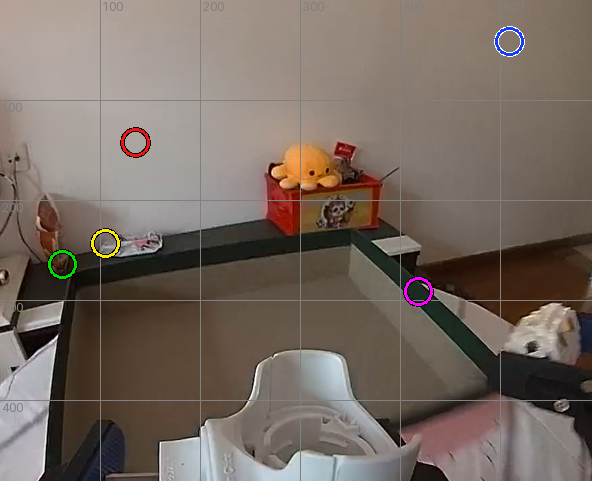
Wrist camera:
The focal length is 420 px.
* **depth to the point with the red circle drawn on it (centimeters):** 116.0
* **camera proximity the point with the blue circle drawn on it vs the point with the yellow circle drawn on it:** point with the yellow circle drawn on it
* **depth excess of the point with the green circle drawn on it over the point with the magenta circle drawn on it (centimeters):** 76.2
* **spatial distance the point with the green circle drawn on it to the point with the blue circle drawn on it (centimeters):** 204.0
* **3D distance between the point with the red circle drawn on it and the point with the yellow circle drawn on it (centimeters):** 33.2
